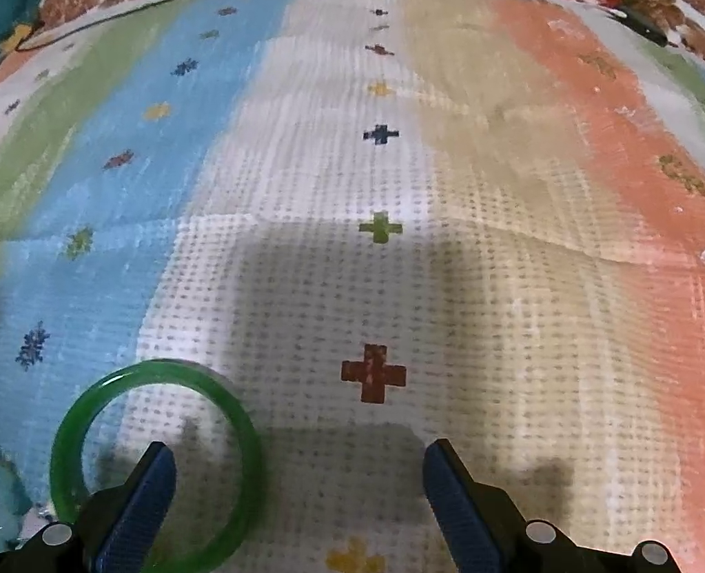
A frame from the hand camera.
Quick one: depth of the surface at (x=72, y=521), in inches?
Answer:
Roughly 3.8 in from the viewpoint.
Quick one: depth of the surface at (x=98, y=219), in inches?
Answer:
Roughly 7.1 in from the viewpoint.
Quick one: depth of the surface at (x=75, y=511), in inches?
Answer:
Roughly 4.0 in from the viewpoint.
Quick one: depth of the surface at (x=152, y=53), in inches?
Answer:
Roughly 11.6 in from the viewpoint.
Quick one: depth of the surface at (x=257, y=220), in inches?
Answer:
Roughly 6.7 in from the viewpoint.
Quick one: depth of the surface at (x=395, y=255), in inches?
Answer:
Roughly 6.2 in from the viewpoint.
